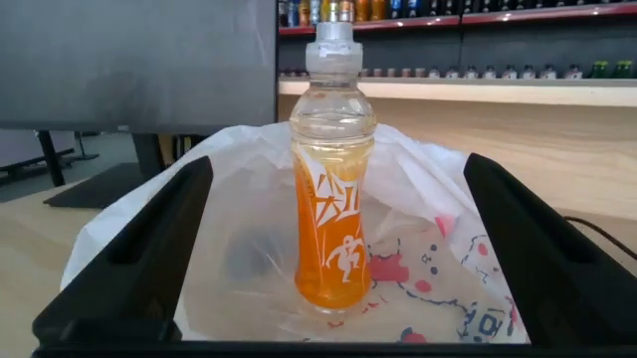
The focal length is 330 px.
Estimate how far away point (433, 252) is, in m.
0.33
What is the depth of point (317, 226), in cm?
23.9
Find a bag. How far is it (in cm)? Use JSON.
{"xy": [439, 299], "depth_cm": 28.7}
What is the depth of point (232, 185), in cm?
27.4
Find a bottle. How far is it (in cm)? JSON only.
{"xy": [332, 119], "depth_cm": 21.2}
